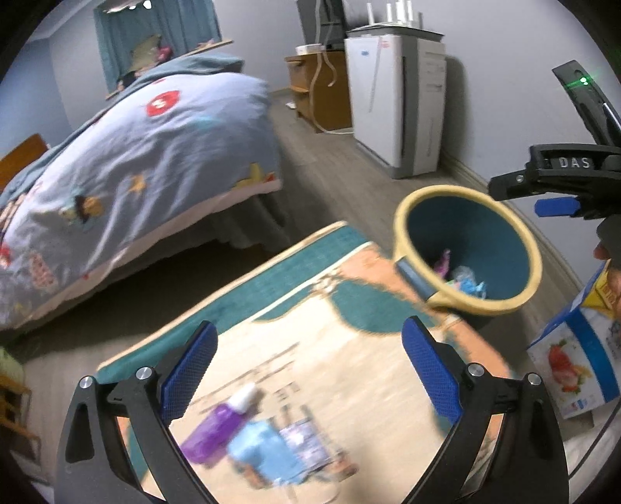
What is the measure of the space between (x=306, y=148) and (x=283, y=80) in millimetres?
1928

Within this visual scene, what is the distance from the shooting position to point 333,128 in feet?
4.199

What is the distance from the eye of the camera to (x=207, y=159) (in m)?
0.345

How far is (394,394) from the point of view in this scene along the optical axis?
0.214 meters

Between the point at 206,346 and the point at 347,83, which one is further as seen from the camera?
the point at 347,83

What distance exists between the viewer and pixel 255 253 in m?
0.700

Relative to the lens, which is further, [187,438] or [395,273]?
[395,273]

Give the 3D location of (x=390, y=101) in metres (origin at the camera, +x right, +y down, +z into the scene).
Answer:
(0.273, -0.534, 0.665)

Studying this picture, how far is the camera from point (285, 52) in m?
1.995

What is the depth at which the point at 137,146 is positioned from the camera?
0.328 m

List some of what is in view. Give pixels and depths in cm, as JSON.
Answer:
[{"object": "purple bottle", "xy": [217, 430], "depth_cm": 18.7}, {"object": "bin", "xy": [446, 190], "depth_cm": 37.7}, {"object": "small wrapper", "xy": [307, 438], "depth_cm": 18.9}, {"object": "patterned rug", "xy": [349, 372], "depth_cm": 24.0}, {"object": "white appliance", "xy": [396, 101], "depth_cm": 63.9}, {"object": "wooden cabinet", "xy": [322, 89], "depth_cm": 107.6}]

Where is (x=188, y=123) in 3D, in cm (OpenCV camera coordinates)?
(-20.6, -22.4, 31.8)

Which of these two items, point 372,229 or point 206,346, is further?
point 372,229

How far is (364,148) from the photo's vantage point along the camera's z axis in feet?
3.362

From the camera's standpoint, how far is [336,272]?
0.328 metres

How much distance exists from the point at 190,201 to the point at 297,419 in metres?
0.377

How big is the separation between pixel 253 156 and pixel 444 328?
0.377 m

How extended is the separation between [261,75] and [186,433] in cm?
307.5
